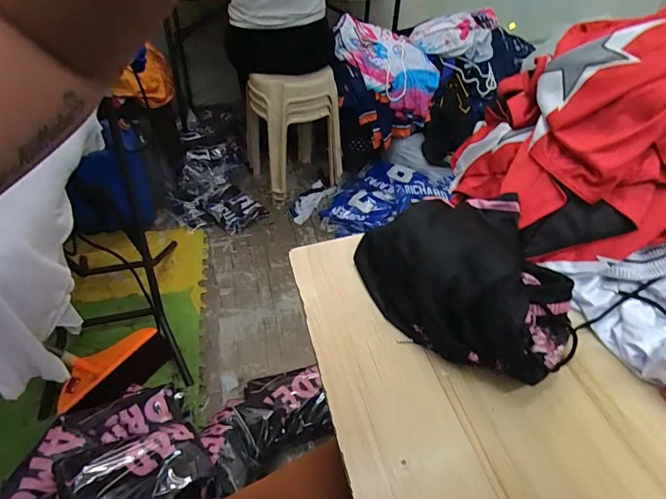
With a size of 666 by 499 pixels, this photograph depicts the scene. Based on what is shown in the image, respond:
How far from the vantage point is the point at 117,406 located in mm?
984

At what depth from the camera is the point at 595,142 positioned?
20.83 inches

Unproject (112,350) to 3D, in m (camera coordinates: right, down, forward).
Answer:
(-0.579, 0.265, 1.093)

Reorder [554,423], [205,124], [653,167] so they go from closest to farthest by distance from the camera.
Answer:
[554,423] < [653,167] < [205,124]

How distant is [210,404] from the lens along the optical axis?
3.715 feet

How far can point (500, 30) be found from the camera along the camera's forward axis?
172.9cm

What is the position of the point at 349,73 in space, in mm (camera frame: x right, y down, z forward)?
(66, -721, 1705)

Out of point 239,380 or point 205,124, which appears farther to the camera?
point 205,124

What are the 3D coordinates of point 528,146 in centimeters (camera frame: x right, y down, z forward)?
(28.2, -14.8, 60.0)

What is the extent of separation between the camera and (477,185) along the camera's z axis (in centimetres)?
67.4

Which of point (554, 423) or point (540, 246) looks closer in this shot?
point (554, 423)

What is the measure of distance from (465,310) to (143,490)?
0.71m

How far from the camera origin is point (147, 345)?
1.28 m

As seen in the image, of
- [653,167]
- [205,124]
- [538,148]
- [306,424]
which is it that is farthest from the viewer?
[205,124]

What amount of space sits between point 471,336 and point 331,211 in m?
1.24

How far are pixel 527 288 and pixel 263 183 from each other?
158.9 cm

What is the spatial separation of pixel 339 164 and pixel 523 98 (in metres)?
1.25

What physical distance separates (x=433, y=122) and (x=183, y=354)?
4.500 ft

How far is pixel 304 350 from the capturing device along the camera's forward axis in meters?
1.27

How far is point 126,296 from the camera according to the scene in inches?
54.74

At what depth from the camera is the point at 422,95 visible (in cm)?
171.4

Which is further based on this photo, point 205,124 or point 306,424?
point 205,124

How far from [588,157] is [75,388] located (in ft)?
3.96
